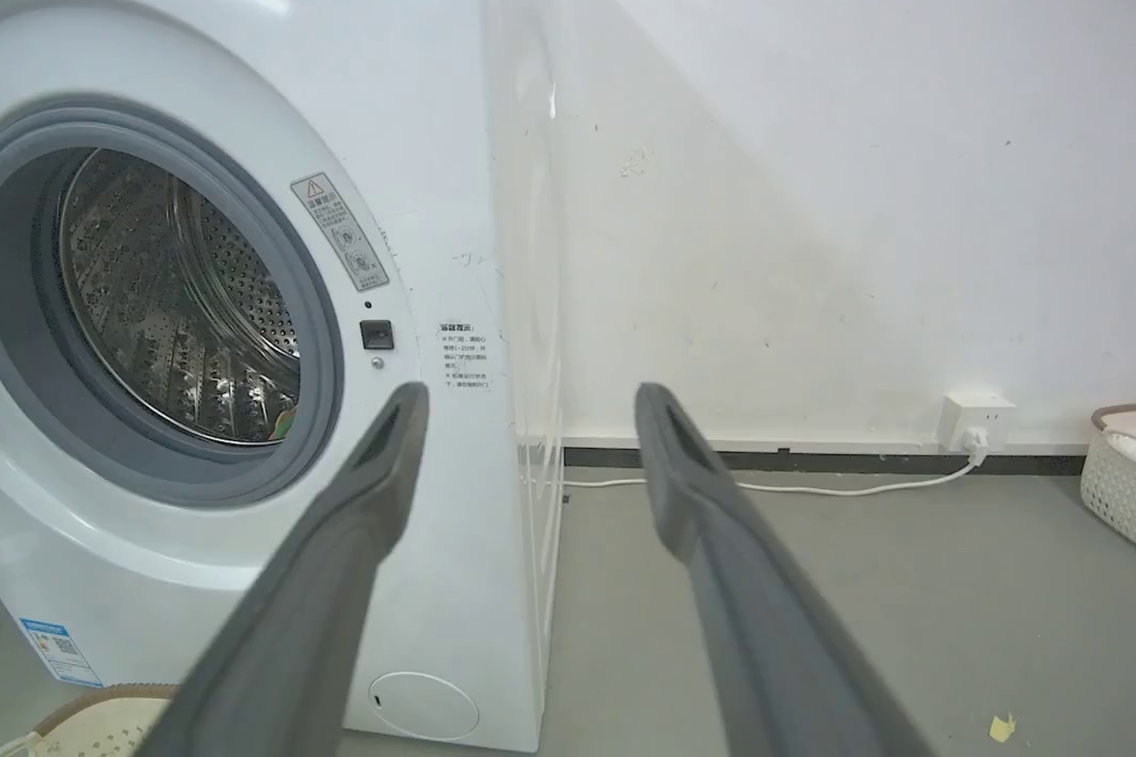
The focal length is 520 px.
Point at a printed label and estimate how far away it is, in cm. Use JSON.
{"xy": [319, 195], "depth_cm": 34.0}
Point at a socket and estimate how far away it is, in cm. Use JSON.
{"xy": [973, 408], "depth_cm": 81.9}
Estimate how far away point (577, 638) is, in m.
0.678
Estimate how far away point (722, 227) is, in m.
0.794
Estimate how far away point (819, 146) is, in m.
0.729
